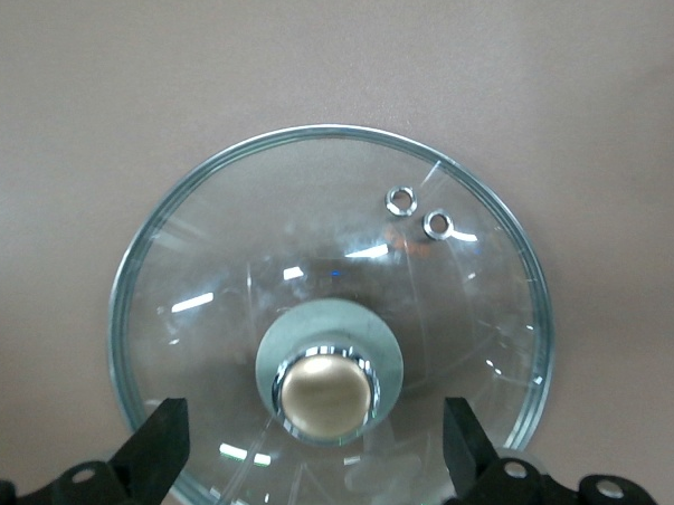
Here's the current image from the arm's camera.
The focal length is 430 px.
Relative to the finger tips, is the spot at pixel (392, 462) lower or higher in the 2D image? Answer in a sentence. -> In the 2D image, the spot at pixel (392, 462) appears lower than the finger tips.
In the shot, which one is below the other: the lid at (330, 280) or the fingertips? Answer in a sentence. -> The fingertips appear below the lid at (330, 280) in the shot.
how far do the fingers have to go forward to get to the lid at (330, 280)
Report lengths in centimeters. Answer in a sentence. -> Looking down the gripper's axis, the fingertips are behind the lid at (330, 280) by 7.5 cm.
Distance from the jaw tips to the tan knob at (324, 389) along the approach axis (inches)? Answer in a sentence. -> Along the tool axis, the tan knob at (324, 389) sits beyond the tool tip by 0.6 in.
